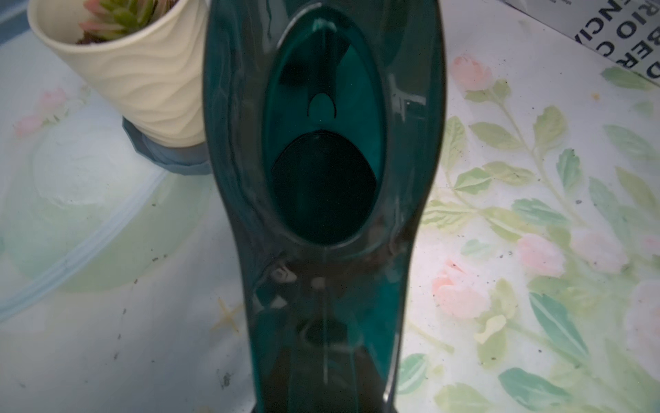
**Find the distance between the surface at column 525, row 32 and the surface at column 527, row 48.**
My estimate is 2.4 cm.

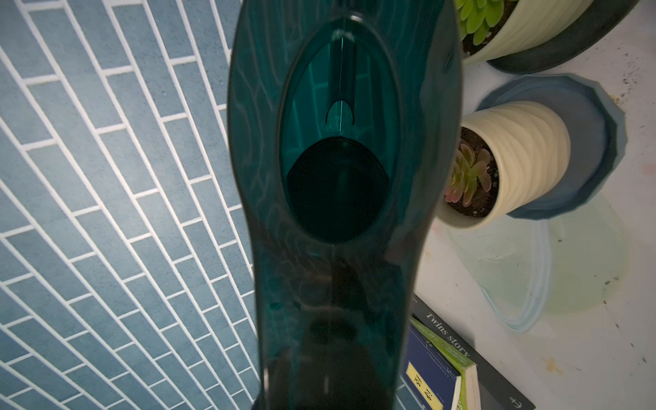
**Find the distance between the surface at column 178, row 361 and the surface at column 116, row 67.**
My estimate is 53.1 cm.

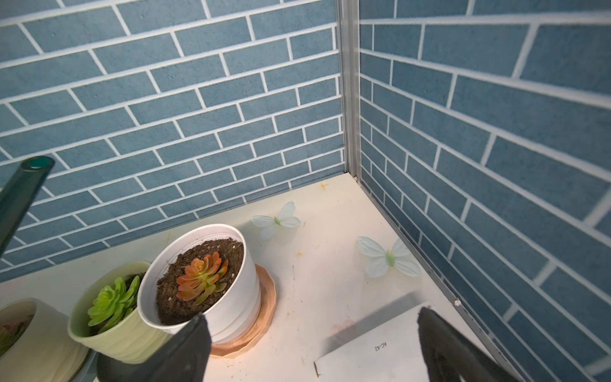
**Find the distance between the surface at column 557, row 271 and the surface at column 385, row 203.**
My estimate is 31.8 cm.

